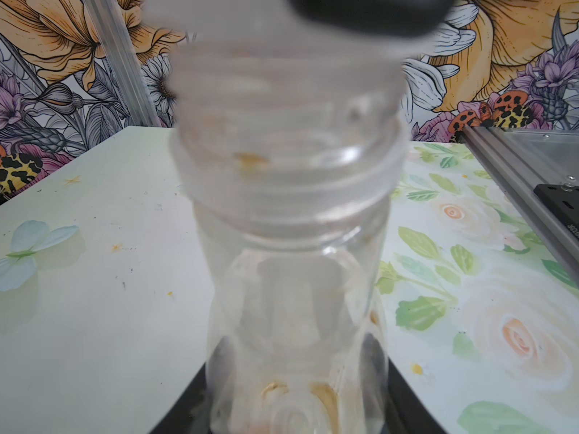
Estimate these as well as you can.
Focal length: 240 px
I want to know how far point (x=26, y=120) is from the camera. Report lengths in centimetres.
39.0 centimetres
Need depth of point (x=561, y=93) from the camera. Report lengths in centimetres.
43.3 centimetres
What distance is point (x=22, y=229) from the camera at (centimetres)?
32.7 centimetres
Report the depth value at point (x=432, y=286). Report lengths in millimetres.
237 millimetres
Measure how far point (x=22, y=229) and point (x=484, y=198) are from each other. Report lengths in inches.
24.3 inches
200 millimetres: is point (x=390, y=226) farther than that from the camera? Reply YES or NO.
YES
